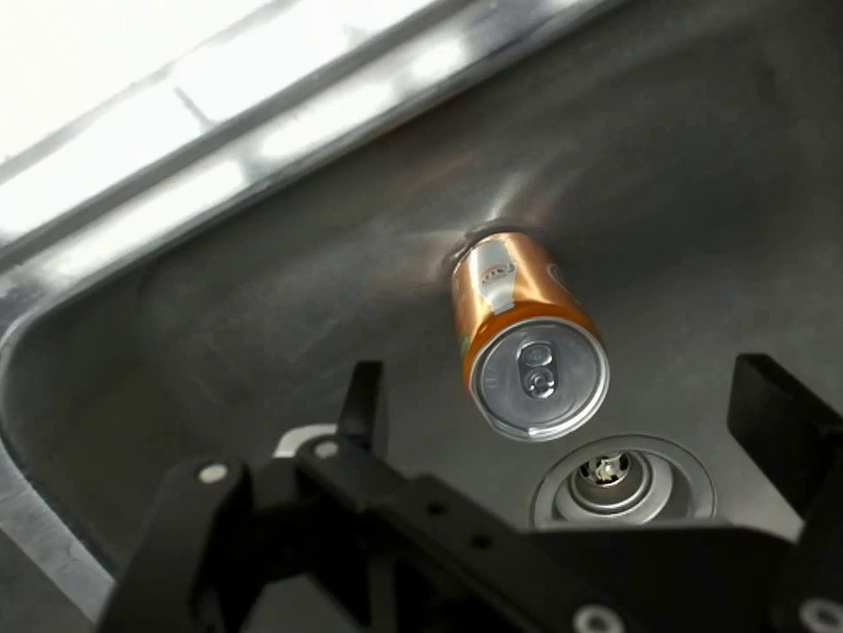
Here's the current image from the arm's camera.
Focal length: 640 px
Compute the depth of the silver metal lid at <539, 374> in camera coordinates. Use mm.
Around 254 mm

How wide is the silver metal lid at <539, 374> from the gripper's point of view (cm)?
Around 5.4 cm

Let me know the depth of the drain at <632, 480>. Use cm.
Around 42.6 cm

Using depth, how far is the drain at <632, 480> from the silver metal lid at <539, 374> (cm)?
Around 21.2 cm

